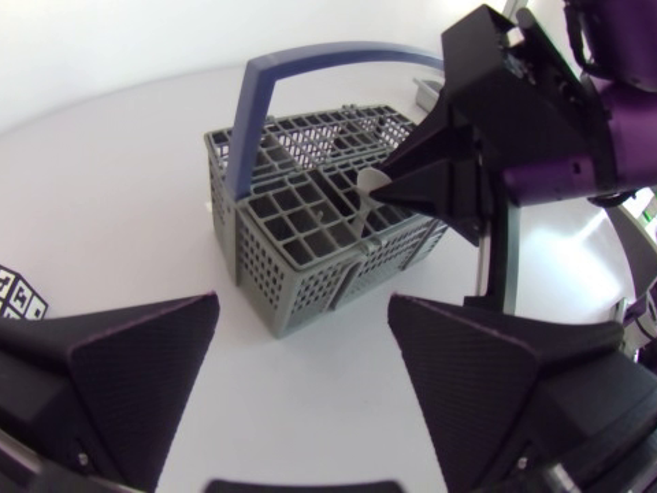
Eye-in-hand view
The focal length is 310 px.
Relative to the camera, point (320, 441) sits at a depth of 218mm.
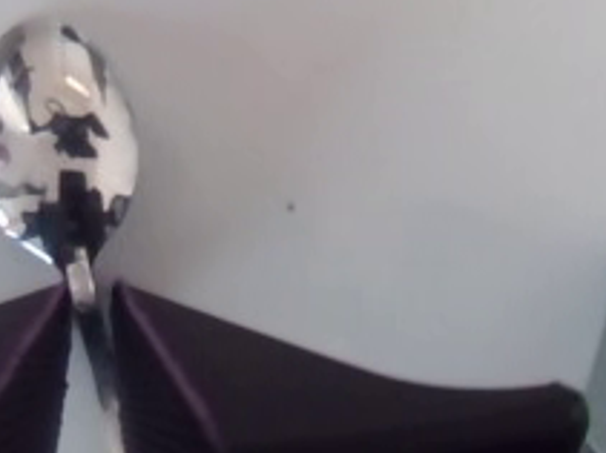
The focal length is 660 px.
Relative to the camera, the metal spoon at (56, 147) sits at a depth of 97mm.
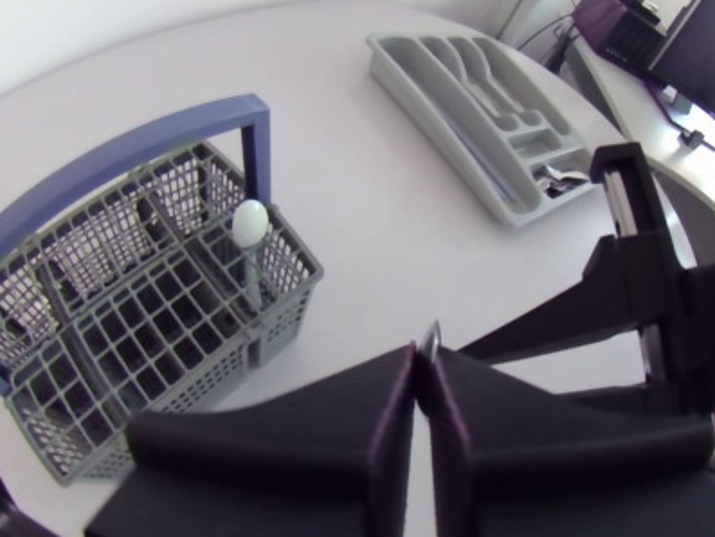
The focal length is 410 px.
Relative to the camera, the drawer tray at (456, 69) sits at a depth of 595mm.
